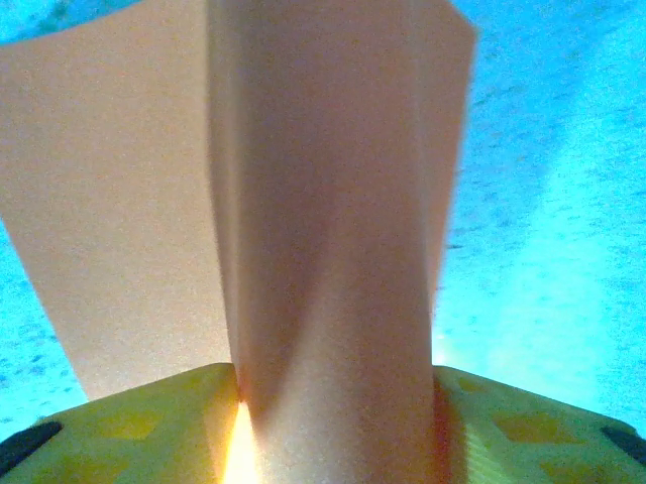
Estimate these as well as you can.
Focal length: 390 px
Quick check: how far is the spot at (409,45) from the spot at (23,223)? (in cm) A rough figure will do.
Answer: About 11 cm.
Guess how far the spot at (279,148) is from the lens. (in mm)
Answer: About 92 mm.
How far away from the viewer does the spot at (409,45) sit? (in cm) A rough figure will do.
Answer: About 10 cm.
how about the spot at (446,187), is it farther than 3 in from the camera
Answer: Yes.
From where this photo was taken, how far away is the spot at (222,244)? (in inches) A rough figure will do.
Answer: About 4 in.
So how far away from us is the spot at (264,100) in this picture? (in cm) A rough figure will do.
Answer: About 9 cm.
